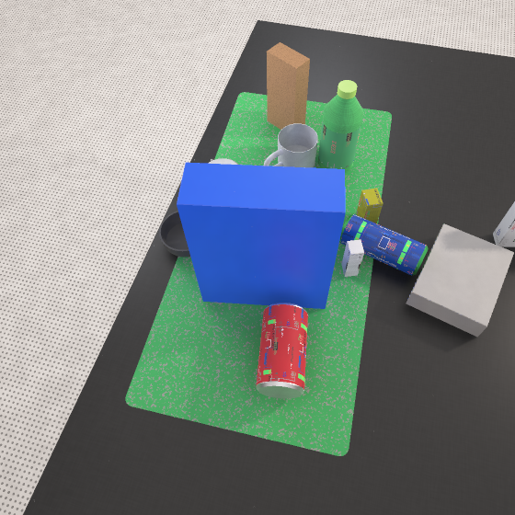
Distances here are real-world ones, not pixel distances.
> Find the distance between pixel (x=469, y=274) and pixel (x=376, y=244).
0.15 m
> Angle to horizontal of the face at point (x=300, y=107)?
90°
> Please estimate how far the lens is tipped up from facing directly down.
32°
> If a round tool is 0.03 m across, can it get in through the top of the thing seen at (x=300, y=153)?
yes
